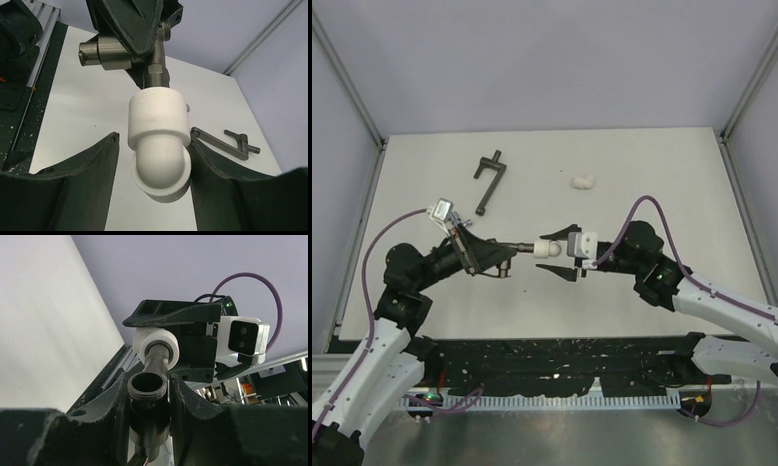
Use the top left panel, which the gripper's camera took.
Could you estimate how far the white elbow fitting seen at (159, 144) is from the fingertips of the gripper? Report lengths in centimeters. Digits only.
5.3
